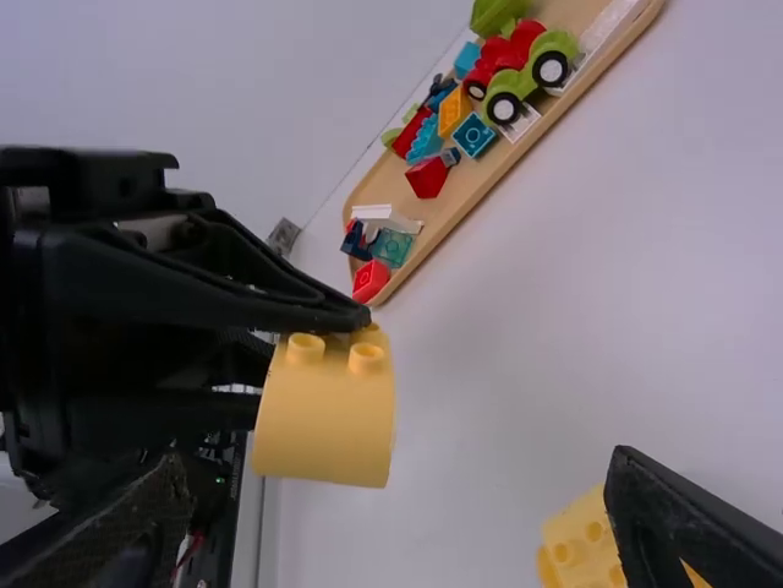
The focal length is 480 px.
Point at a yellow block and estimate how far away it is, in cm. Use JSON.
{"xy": [324, 423], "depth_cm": 11.0}
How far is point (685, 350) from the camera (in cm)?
22.7
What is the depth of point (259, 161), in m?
0.80
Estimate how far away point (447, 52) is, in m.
0.70
